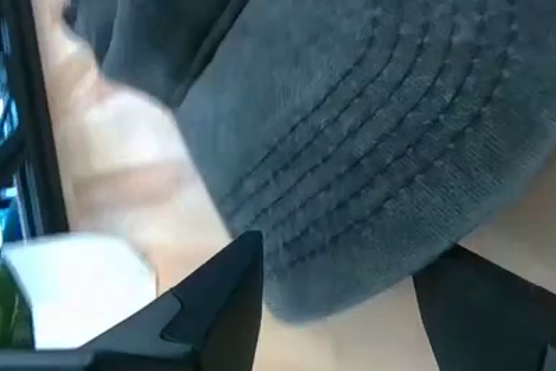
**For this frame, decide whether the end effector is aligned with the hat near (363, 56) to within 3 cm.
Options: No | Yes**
No

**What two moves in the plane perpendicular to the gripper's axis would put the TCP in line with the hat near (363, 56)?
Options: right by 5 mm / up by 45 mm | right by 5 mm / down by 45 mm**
right by 5 mm / up by 45 mm

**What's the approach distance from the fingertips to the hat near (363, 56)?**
27 mm

